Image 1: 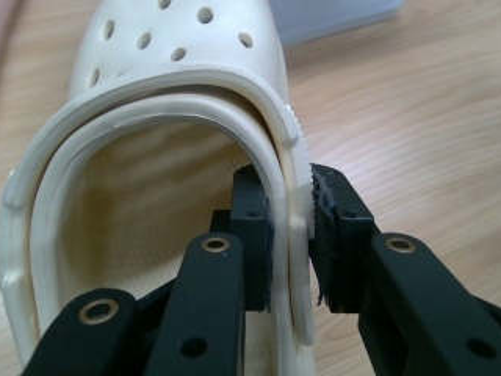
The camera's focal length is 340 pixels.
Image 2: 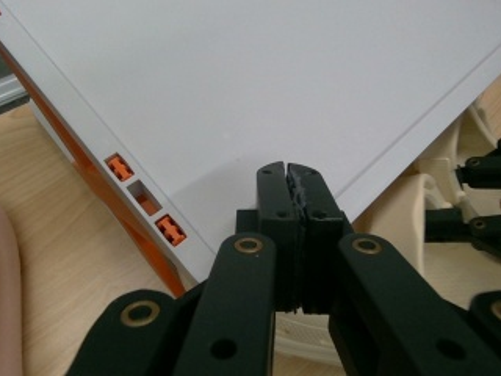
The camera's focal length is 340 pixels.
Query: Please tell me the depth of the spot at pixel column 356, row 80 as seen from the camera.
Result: about 13.7 cm
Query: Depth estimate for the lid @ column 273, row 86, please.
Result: about 12.9 cm
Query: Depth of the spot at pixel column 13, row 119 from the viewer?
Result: about 29.7 cm
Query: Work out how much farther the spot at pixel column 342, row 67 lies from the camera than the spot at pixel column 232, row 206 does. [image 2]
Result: about 3.0 cm
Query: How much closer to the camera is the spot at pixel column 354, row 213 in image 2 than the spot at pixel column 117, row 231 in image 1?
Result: 5.6 cm
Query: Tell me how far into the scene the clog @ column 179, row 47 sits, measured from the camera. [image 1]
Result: about 11.2 cm
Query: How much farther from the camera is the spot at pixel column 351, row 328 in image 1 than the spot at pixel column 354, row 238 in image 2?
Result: 13.3 cm
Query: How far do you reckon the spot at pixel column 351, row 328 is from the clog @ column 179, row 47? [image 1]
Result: about 18.5 cm
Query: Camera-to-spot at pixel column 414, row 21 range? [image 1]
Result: about 33.4 cm
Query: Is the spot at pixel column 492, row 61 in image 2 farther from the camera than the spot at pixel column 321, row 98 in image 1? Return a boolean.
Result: false
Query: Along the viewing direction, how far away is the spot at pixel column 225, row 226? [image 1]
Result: about 9.5 cm
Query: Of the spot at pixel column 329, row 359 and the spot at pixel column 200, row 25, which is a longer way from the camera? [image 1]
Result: the spot at pixel column 329, row 359
